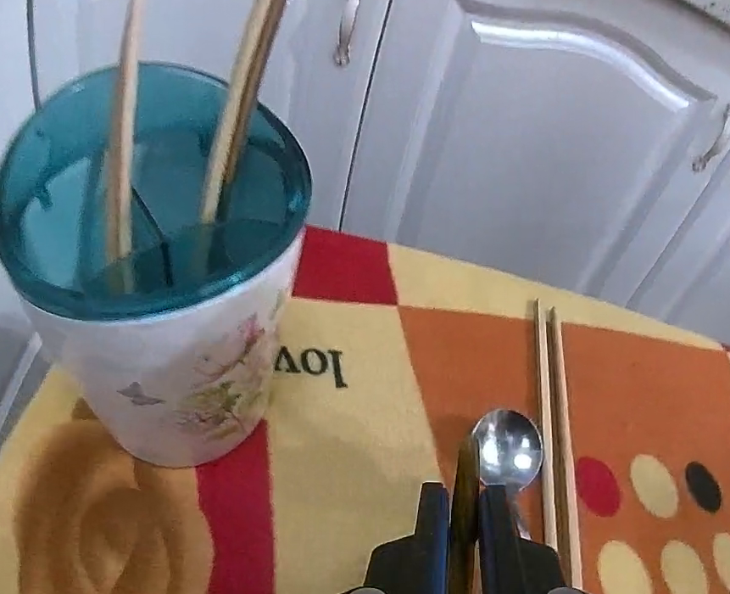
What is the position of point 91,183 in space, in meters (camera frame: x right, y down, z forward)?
(-0.119, -0.052, 0.201)

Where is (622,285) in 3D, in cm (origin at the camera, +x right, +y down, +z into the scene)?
(37.7, -2.6, 70.6)

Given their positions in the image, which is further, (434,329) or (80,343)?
(434,329)

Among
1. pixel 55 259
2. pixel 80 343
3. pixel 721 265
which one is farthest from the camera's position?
pixel 721 265

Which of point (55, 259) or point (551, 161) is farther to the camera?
point (551, 161)

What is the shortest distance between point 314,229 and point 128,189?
0.569ft

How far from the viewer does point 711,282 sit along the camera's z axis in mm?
671

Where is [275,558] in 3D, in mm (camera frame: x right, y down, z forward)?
(-42, 108, 200)

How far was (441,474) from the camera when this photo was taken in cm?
24.0

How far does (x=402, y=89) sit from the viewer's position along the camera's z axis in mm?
554

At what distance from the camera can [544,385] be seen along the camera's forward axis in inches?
11.13

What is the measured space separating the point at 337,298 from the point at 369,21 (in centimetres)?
34.4

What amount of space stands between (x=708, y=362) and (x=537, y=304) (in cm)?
14.6

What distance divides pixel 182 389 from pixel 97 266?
0.242 ft

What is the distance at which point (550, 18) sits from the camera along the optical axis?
0.47 m

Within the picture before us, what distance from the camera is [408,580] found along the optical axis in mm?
79

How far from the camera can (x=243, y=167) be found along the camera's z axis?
213 millimetres

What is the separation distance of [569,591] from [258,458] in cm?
18.7

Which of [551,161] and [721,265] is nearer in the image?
[551,161]

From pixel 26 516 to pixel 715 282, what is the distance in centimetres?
85.2

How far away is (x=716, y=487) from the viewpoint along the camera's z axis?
250 mm

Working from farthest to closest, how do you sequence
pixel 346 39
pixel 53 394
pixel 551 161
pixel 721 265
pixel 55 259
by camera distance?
pixel 721 265
pixel 551 161
pixel 346 39
pixel 53 394
pixel 55 259

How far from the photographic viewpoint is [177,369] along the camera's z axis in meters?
0.16
